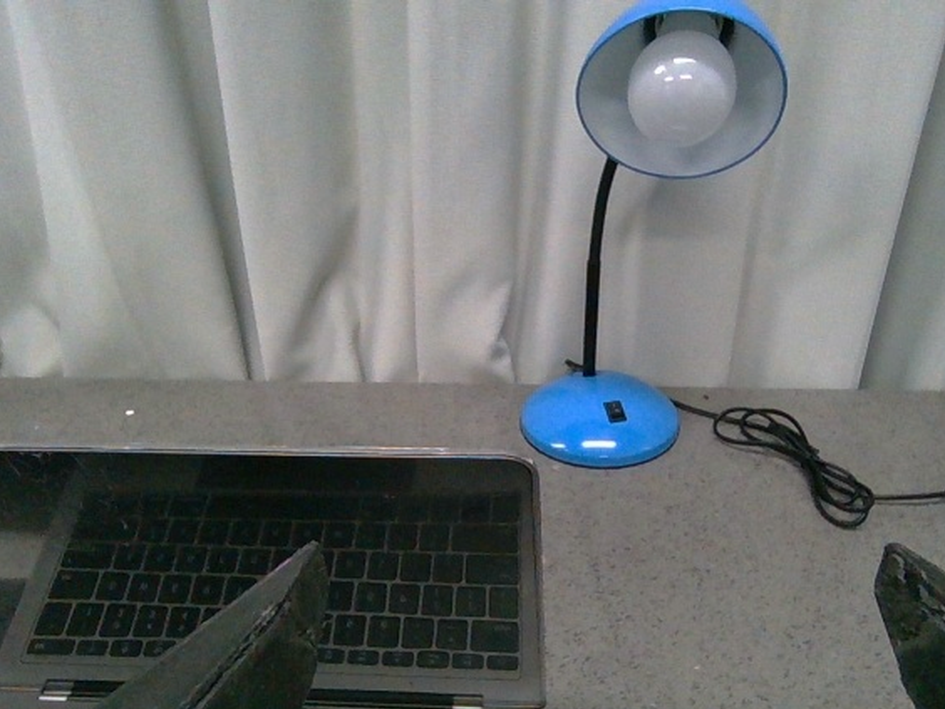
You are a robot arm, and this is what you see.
the blue desk lamp at <681, 91> left-right relation to gripper: right
end effector approach offset of the blue desk lamp at <681, 91> (m): 0.33
